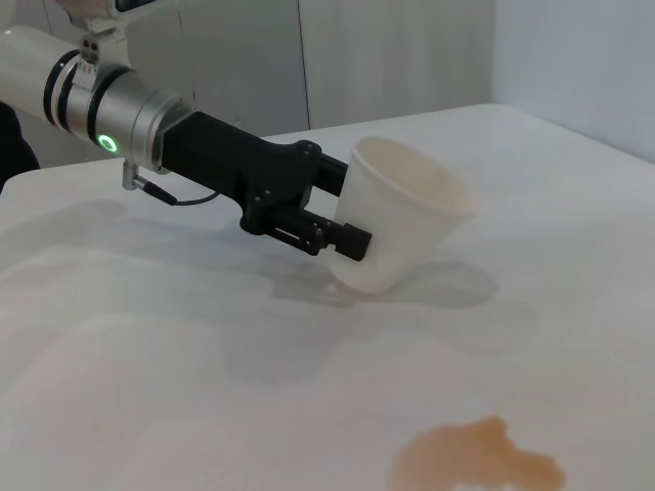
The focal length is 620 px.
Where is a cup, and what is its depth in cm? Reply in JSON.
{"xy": [401, 196], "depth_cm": 35.7}
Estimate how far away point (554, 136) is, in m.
0.707
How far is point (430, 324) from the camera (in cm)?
38.9
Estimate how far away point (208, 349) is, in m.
0.374
